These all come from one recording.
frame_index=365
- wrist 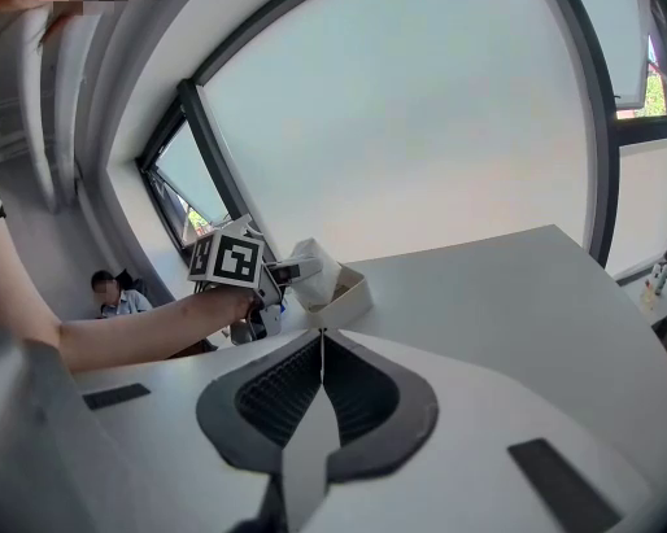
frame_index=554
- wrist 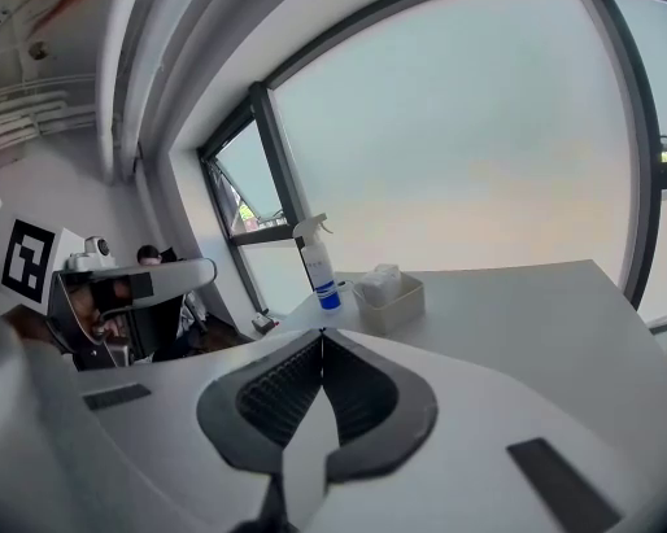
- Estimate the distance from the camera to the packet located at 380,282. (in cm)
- 38.9 cm.
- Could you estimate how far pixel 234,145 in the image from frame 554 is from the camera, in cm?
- 120.2 cm.
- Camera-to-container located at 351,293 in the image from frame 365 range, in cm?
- 35.8 cm.
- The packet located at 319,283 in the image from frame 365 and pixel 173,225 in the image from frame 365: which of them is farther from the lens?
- Pixel 173,225 in the image from frame 365.
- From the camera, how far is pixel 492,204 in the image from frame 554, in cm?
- 61.5 cm.
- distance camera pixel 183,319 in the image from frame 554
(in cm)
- 121.2 cm.
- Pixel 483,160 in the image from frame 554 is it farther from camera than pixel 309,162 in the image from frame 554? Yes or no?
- No.
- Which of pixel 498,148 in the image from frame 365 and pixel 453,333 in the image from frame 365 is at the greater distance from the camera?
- Pixel 498,148 in the image from frame 365.
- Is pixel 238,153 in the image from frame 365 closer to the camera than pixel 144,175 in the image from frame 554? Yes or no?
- Yes.
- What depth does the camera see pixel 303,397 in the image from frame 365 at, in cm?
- 9.9 cm.
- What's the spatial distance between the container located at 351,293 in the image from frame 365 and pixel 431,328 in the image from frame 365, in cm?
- 14.7 cm.
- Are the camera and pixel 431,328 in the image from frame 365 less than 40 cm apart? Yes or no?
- Yes.
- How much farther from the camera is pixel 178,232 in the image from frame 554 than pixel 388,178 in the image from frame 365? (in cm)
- 95.2 cm.
